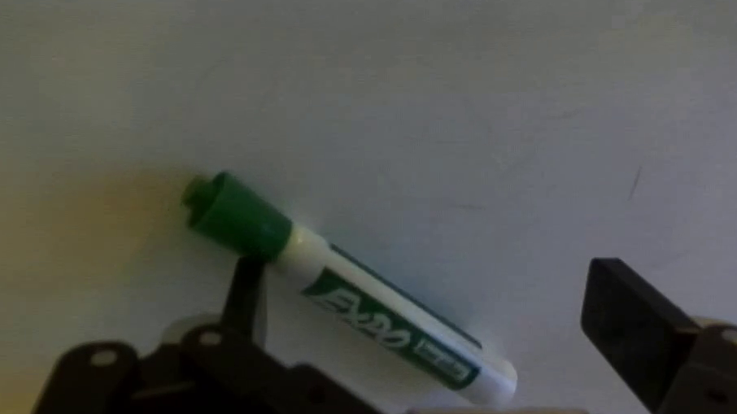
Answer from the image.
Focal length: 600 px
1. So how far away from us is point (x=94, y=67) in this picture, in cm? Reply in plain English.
Measured from the camera, point (x=94, y=67) is 14.1 centimetres away.
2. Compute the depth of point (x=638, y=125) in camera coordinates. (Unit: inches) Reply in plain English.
From the viewpoint of this photo, point (x=638, y=125) is 7.6 inches away.
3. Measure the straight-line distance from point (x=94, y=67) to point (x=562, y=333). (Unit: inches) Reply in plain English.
The distance from point (x=94, y=67) to point (x=562, y=333) is 6.9 inches.
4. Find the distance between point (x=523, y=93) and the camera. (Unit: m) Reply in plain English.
The distance from the camera to point (x=523, y=93) is 0.177 metres.
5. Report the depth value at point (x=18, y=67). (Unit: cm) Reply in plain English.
Point (x=18, y=67) sits 13.6 centimetres from the camera.
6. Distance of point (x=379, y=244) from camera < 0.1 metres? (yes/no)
no
